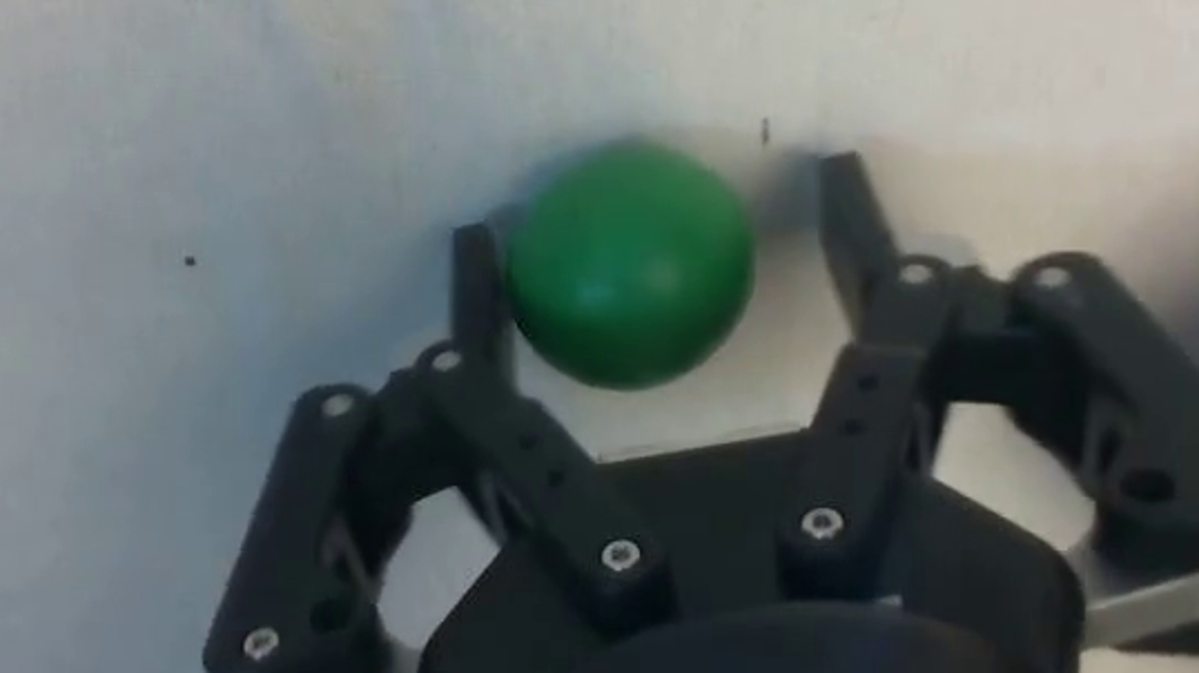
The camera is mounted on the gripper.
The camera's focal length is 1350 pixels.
1. Give your best guess for how wide the green ball is. A rough figure will do.
4 cm
2. Tell me the distance from the camera to the green ball. A rough figure will do.
22 cm
